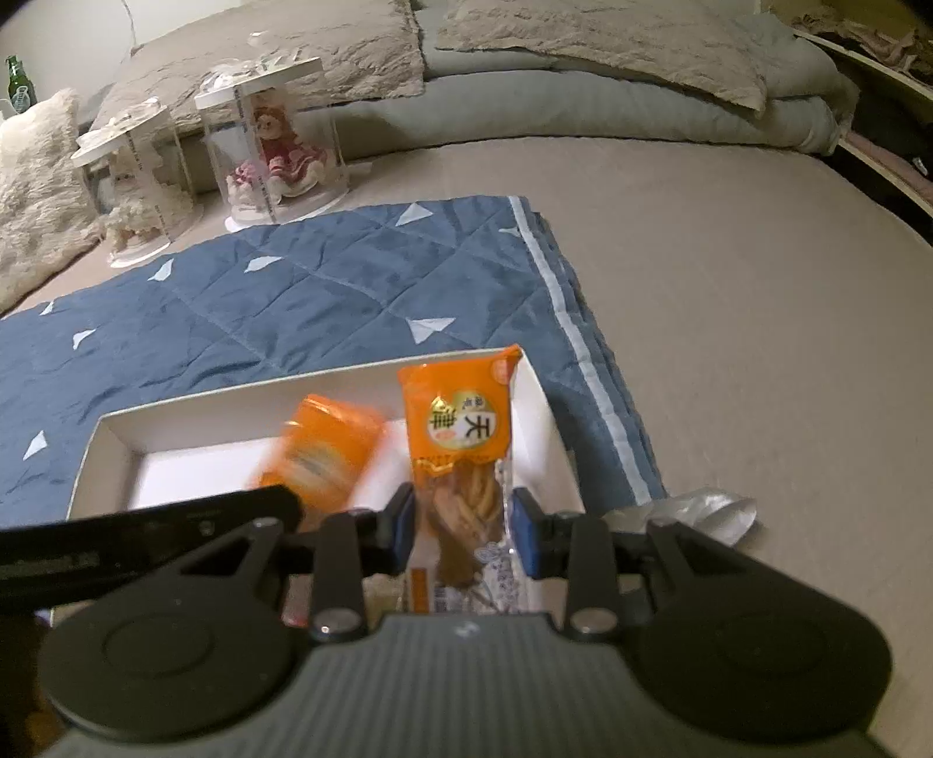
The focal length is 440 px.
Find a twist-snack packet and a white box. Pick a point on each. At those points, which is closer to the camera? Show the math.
Twist-snack packet: at (458, 403), depth: about 14.7 cm
White box: at (196, 446), depth: about 28.6 cm
Depths: 14.7 < 28.6
Answer: twist-snack packet
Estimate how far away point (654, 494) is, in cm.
25.8
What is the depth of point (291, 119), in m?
0.466
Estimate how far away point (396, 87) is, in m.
0.614
